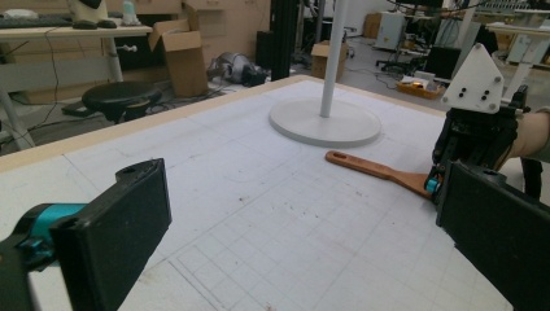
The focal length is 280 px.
The camera is separated from the spoon at [369, 170] by 0.389 metres.
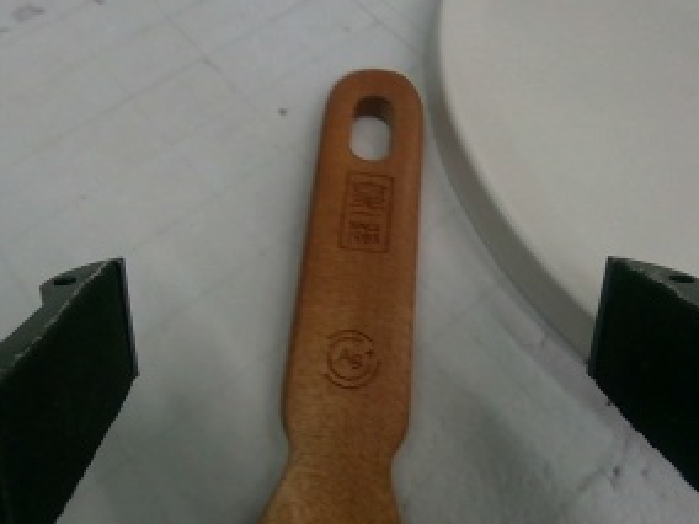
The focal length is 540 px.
The camera is separated from the point at [87, 389] by 0.071 metres.
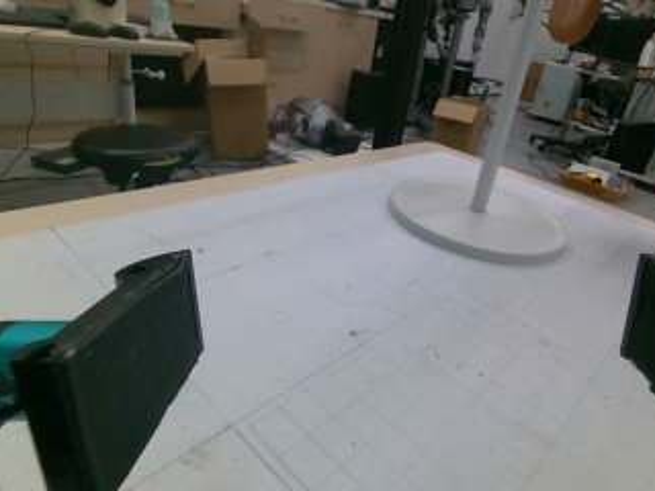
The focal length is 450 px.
The camera is separated from the stand at [482, 209] by 0.506 metres.
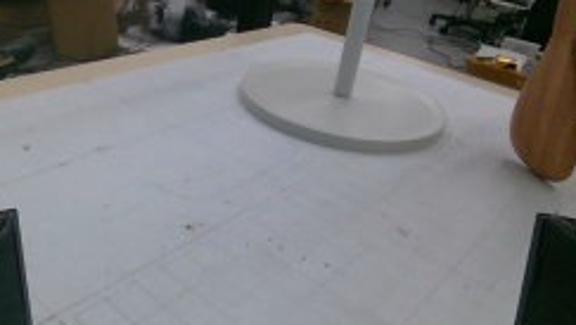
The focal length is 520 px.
The camera is separated from the spatula at [551, 98] by 0.429 metres.
